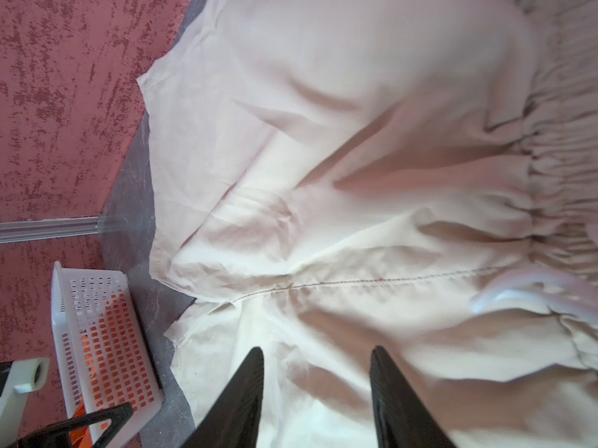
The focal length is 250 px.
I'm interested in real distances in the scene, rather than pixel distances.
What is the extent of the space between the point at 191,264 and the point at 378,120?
307 millimetres

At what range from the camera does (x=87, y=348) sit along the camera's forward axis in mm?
450

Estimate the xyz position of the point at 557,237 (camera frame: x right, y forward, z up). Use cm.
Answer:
(12.3, 11.2, -0.6)

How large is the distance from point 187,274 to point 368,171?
307 millimetres

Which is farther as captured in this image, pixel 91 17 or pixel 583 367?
pixel 91 17

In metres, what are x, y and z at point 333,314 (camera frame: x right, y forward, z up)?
(0.027, 0.196, -0.066)

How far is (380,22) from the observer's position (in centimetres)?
15.7

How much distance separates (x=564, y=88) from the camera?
0.347 feet

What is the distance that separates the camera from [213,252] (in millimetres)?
312

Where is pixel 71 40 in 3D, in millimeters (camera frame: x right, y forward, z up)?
(-289, 334, 220)

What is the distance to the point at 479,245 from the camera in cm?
13.1

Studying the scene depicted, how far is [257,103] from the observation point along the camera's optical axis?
0.791ft

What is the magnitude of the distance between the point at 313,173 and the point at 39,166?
600 millimetres

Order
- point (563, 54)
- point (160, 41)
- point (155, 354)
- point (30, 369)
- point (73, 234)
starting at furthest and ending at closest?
1. point (73, 234)
2. point (155, 354)
3. point (160, 41)
4. point (30, 369)
5. point (563, 54)

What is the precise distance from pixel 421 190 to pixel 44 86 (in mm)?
517

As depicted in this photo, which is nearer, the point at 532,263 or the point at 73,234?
the point at 532,263

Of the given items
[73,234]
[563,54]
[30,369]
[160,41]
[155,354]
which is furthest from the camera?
[73,234]

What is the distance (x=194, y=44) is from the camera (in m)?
0.31

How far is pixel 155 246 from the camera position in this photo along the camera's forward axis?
0.45 metres

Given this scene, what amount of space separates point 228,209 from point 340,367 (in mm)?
188

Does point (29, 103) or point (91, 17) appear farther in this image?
point (29, 103)

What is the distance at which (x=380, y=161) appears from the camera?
0.17 m

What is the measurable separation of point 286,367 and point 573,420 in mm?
186
